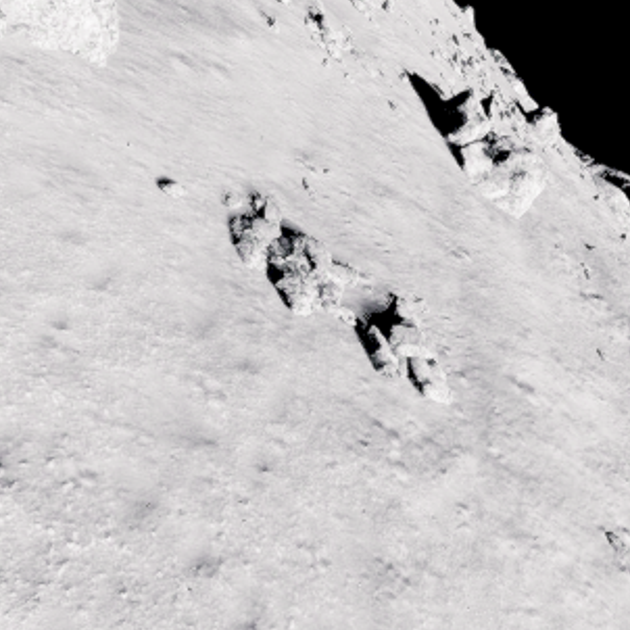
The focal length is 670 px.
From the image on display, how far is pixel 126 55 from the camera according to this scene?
55.6ft

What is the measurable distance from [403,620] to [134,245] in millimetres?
8073

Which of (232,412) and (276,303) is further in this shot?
(276,303)

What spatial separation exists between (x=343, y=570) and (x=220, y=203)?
856 centimetres

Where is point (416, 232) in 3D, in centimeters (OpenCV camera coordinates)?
(337, -297, 2343)

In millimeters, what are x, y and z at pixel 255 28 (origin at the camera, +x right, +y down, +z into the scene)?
(-2268, -11021, 24233)

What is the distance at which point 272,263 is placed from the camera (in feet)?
51.5

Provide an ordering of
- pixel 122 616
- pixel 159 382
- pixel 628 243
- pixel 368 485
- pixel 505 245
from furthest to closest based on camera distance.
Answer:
1. pixel 628 243
2. pixel 505 245
3. pixel 368 485
4. pixel 159 382
5. pixel 122 616

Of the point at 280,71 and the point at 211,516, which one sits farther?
the point at 280,71

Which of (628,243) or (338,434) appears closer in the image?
(338,434)

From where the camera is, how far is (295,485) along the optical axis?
1207 cm

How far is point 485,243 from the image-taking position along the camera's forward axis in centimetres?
2782

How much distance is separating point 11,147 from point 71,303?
3.67 meters

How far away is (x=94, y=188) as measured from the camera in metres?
13.0

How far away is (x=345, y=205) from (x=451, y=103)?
51.6ft

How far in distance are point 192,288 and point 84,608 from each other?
258 inches

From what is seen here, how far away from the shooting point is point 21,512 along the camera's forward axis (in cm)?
826

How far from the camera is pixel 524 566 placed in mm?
15684

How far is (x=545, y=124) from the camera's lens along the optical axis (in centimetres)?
5813

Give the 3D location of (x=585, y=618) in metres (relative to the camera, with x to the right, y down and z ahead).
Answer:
(5.55, 6.24, 16.04)

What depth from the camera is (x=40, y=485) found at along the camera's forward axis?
8643 mm

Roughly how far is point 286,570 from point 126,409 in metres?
3.44

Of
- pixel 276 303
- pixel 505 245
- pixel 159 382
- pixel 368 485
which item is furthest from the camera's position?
pixel 505 245
